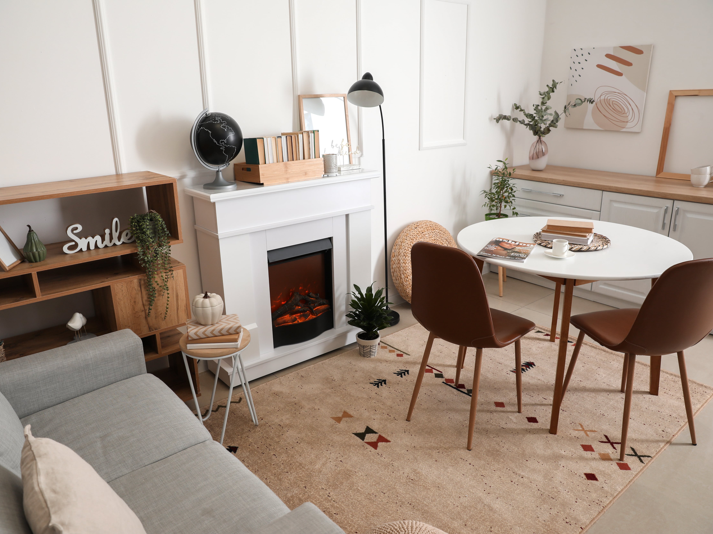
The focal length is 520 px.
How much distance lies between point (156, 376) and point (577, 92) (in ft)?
12.8

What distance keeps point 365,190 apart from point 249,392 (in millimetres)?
1385

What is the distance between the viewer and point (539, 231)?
285 cm

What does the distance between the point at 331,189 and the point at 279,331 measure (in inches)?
34.0

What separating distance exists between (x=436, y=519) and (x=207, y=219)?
1730 mm

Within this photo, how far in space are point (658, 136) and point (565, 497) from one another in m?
3.06

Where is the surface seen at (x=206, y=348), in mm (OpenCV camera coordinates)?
(-641, 349, 2224)

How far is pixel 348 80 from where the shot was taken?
3.26 metres

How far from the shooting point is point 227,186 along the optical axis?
2.65 metres

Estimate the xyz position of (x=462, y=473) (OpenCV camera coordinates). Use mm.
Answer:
(441, 864, 2193)

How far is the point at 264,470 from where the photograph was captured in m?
2.21

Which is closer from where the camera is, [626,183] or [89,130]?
[89,130]

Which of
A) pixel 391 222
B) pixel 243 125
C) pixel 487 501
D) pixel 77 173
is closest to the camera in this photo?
pixel 487 501

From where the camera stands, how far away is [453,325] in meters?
2.28

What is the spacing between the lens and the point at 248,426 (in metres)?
2.49

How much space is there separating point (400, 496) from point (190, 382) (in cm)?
105

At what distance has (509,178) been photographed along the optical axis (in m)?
4.23

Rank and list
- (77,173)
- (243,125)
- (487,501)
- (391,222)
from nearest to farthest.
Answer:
(487,501) → (77,173) → (243,125) → (391,222)

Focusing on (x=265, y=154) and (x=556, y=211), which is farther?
(x=556, y=211)

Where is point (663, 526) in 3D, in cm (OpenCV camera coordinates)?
(112, 95, 194)

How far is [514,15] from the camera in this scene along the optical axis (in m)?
4.19

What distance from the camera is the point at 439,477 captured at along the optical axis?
2168mm
